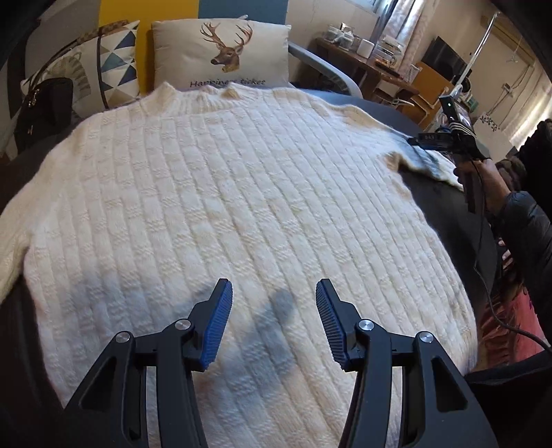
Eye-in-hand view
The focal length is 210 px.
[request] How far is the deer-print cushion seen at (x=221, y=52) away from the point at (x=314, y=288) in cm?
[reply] 74.4 cm
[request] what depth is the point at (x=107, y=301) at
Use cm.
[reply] 10.9 cm
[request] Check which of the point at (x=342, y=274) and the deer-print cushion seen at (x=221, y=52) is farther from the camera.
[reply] The deer-print cushion seen at (x=221, y=52)
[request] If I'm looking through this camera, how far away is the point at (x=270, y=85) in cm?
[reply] 68.2 cm
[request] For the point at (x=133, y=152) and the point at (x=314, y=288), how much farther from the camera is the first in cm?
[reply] 2.9 cm
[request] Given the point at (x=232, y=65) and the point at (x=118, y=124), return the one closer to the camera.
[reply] The point at (x=118, y=124)
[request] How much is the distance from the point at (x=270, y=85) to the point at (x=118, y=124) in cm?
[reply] 67.9 cm
